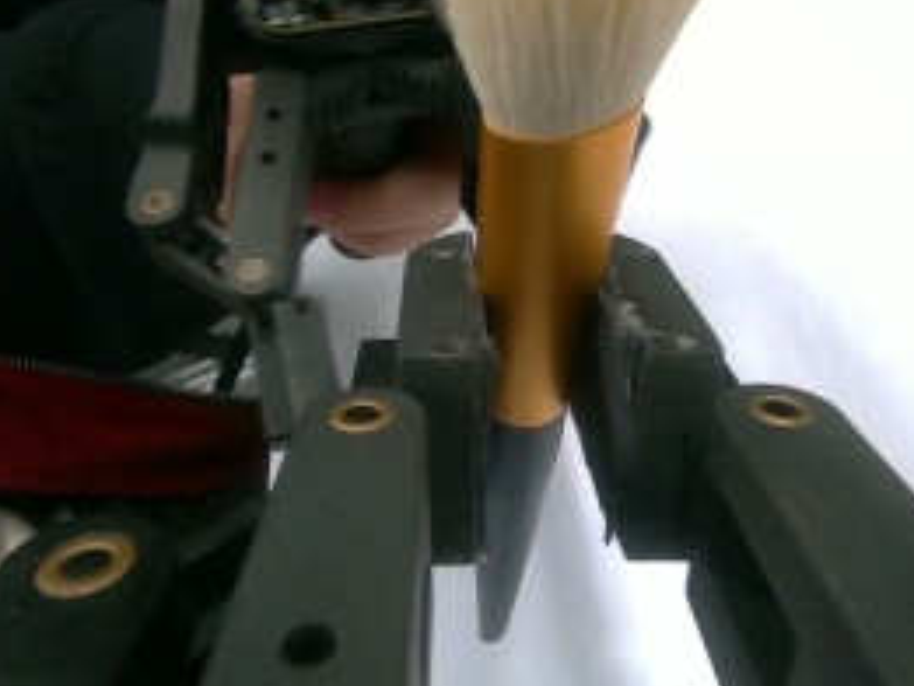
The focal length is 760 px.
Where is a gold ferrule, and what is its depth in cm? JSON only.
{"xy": [551, 183], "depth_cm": 8.5}
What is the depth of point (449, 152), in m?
0.214
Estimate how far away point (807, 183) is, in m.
0.296
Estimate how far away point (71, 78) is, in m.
0.257
